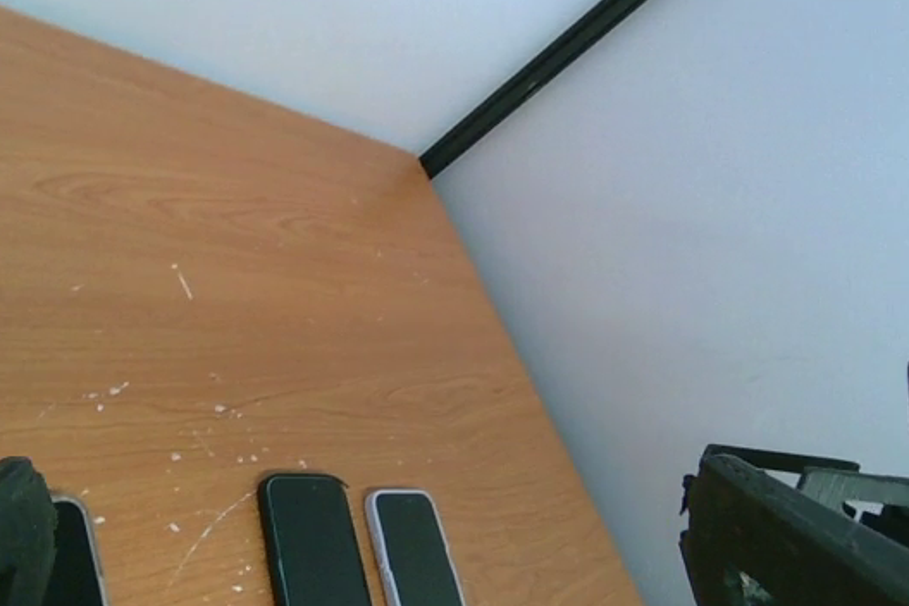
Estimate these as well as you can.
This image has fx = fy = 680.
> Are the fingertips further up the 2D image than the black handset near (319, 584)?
Yes.
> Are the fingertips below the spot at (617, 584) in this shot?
No.
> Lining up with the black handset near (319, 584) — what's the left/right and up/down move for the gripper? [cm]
Left 3.0 cm, down 32.1 cm.
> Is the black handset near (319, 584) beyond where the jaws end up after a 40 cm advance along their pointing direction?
No.
